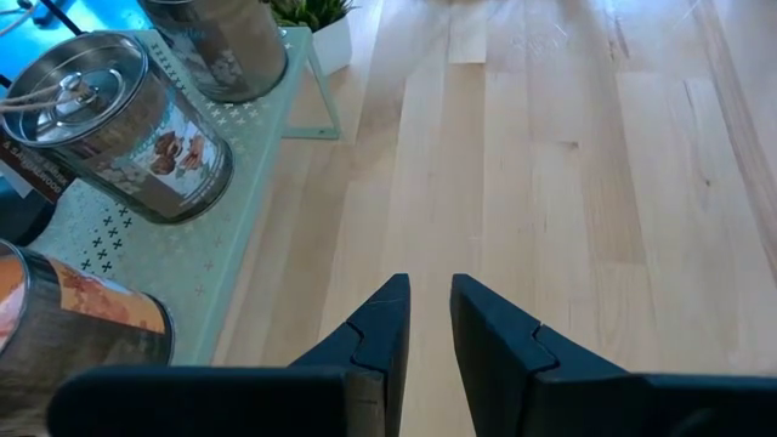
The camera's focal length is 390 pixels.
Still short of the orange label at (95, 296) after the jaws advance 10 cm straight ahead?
Nope

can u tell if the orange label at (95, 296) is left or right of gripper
Left

